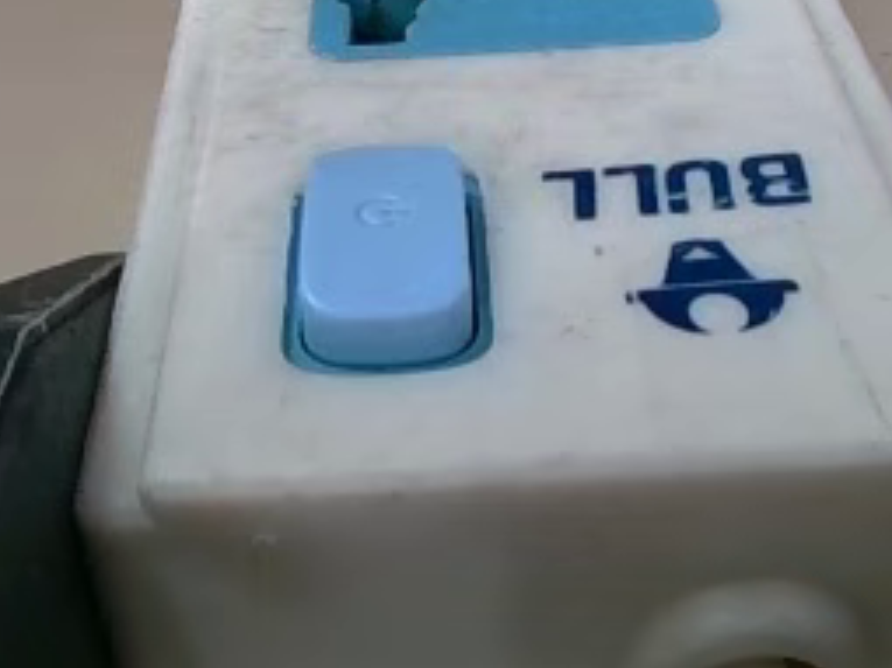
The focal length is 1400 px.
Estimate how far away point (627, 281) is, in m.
0.09
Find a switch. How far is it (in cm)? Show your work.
Position in the image: (386, 264)
Opposite edges: (299, 257), (470, 257)
Span in pixels = 470 - 299 = 171 px
Real span ≈ 1.0 cm
Depth = focal length · real span / span in pixels = 1400 · 1.0 / 171 = 8.2 cm
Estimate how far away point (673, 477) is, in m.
0.07
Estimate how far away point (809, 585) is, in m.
0.08
